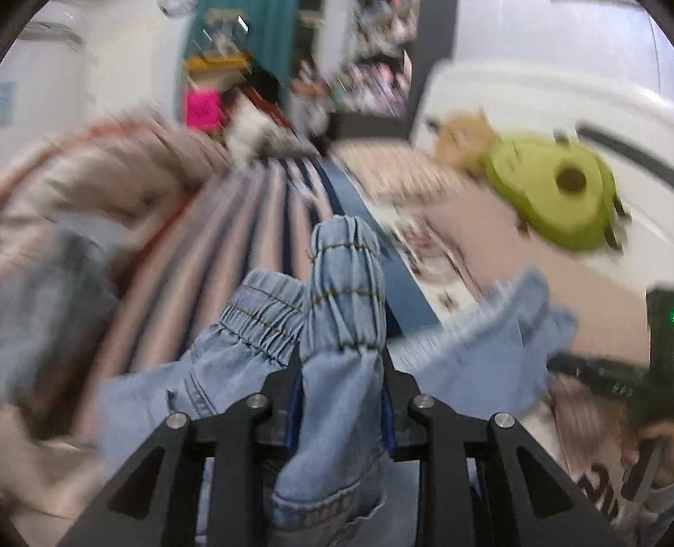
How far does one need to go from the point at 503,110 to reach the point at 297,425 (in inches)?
42.87

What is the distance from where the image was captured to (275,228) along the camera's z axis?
583 millimetres

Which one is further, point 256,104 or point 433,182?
point 256,104

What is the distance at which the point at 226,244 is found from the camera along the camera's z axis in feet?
1.653

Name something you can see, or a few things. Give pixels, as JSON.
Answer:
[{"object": "pants", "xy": [344, 300]}]

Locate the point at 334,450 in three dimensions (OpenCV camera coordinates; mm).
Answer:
(-1, 56, 72)

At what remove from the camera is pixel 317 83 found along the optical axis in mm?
2248

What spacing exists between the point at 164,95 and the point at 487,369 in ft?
10.509

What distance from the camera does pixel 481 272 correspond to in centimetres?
43.4

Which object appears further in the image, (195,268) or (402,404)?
(195,268)

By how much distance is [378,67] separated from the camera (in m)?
1.597

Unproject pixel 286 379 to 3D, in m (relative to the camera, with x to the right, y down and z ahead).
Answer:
(-0.018, 0.037, 0.089)

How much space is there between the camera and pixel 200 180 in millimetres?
765

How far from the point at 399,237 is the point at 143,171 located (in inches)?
25.27

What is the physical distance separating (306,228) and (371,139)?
3.033 ft

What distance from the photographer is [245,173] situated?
96.2cm

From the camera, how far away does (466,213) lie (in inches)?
21.80

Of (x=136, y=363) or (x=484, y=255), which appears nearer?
(x=136, y=363)
